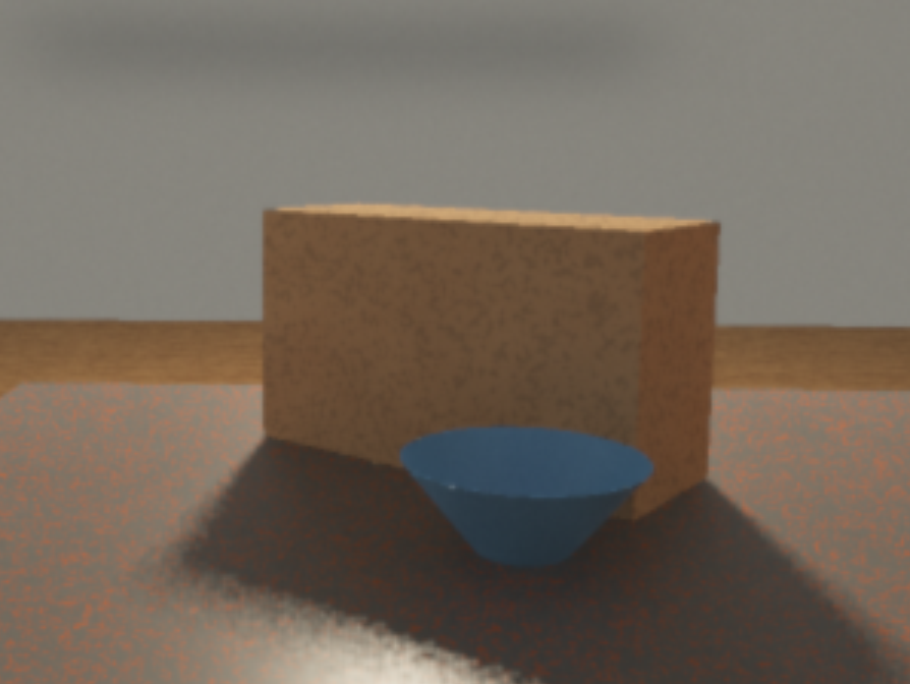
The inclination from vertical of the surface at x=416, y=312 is 0°.
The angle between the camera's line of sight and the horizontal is 10°.
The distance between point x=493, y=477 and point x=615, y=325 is 80 millimeters.
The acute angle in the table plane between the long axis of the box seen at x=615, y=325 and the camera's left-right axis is 34°.
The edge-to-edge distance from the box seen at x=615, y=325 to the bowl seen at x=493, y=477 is 7 millimeters.
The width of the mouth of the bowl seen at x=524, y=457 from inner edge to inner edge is 93 millimeters.
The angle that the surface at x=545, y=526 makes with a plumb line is 39°.
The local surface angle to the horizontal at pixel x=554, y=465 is 51°.
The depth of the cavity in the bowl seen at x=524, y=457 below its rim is 32 millimeters.
